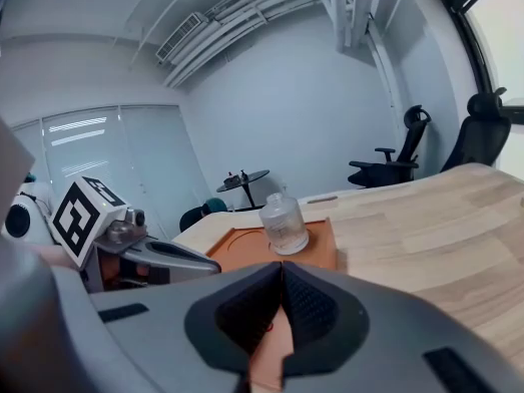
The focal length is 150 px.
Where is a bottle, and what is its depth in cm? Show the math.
Location: (284, 222)
Endpoints: (265, 229), (302, 217)
Apparent span = √((302 - 265)² + (229 - 217)²) = 39 px
Real span ≈ 6.2 cm
Depth = focal length × real span / apparent span = 150 × 6.2 / 39 = 23.8 cm
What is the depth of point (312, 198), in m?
0.629
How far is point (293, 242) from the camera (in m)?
0.235
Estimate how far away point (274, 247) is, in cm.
24.8
